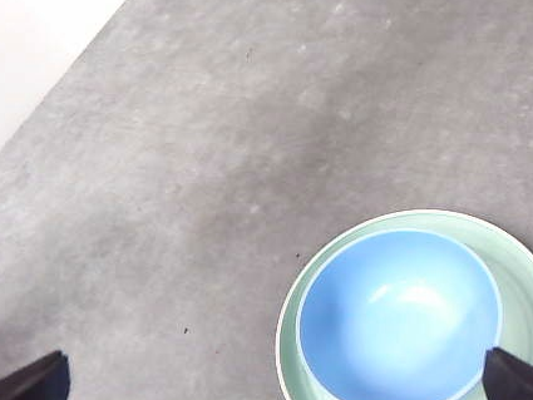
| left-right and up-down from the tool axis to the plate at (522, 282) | right: 17.1 centimetres; down: 10.4 centimetres |
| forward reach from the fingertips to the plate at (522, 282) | 25.0 centimetres |
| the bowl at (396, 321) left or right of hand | right |
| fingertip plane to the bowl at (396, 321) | 26.6 centimetres |
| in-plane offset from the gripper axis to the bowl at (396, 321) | right: 9.0 centimetres; down: 14.4 centimetres |
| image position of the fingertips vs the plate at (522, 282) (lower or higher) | lower |
